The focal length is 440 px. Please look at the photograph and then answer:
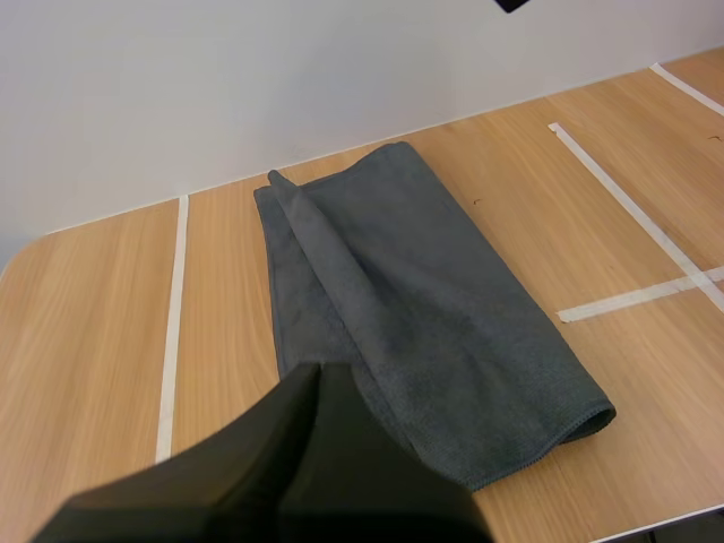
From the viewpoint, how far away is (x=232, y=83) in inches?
17.86

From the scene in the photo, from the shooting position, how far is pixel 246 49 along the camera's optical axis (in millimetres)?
432

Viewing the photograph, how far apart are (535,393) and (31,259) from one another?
22.21 inches

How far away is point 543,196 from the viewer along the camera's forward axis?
1.439ft

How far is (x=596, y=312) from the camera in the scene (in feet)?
1.14

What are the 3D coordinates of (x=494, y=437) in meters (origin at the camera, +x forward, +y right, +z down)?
(0.286, 0.082, 0.110)

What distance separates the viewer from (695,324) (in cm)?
32.6

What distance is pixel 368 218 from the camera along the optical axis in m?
0.45

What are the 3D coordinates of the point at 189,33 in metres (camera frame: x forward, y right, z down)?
(0.410, -0.170, -0.222)

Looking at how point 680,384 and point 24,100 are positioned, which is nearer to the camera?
point 680,384

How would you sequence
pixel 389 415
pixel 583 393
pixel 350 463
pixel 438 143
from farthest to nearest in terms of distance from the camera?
pixel 438 143, pixel 389 415, pixel 583 393, pixel 350 463

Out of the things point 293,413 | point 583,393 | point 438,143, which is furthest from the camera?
point 438,143

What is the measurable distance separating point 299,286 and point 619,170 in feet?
1.12

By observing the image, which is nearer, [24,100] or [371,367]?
[371,367]

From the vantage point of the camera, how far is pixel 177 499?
0.05 meters

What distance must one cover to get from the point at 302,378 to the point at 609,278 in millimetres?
339

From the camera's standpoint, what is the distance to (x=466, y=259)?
1.276 ft

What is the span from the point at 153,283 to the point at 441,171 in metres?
0.33

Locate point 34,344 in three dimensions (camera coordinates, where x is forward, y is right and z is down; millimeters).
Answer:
(428, -330, 75)

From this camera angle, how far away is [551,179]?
0.45m

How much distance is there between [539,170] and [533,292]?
0.16 meters

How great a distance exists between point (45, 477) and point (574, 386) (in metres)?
0.40

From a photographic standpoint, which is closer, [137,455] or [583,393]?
[583,393]
